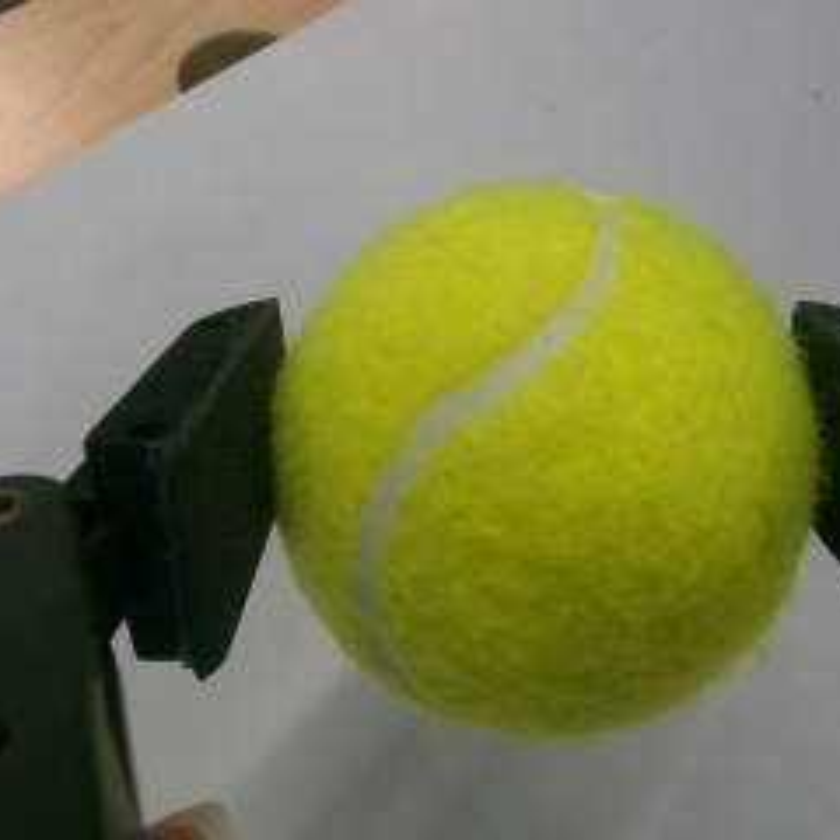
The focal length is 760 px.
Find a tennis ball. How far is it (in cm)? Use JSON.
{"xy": [544, 425], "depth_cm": 7.7}
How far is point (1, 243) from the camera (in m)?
0.218
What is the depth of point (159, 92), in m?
0.281
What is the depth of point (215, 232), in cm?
22.7
